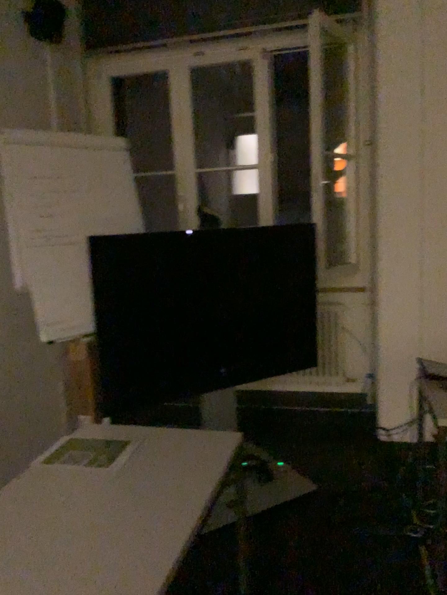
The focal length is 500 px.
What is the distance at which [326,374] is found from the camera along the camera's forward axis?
11.9 ft

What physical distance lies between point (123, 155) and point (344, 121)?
5.12 ft

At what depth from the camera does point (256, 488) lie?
103 inches

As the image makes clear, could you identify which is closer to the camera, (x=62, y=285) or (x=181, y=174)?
(x=62, y=285)

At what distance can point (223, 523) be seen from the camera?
7.66 feet

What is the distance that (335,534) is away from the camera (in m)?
2.24

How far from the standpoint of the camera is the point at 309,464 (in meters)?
2.87

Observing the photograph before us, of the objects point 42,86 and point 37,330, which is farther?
point 42,86

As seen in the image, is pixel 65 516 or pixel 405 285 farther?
pixel 405 285

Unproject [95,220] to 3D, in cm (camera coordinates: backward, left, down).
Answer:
(-273, 69, -38)

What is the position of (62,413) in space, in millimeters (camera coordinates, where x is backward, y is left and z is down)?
(-3242, 1036, 798)

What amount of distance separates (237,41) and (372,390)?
8.64 feet

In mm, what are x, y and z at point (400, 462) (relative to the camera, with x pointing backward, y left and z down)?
(-2832, -1008, 974)

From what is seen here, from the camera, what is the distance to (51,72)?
3186mm

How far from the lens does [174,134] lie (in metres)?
3.70

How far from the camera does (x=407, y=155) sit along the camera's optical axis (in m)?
2.86

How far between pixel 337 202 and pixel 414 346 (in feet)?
3.60

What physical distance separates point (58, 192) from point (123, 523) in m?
1.85

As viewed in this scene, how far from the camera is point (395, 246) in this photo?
117 inches

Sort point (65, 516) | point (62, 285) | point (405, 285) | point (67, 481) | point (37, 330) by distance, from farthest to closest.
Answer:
1. point (405, 285)
2. point (37, 330)
3. point (62, 285)
4. point (67, 481)
5. point (65, 516)

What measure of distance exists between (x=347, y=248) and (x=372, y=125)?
0.84 m

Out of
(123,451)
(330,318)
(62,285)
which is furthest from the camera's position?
(330,318)

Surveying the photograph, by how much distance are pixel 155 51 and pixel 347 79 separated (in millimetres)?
1372
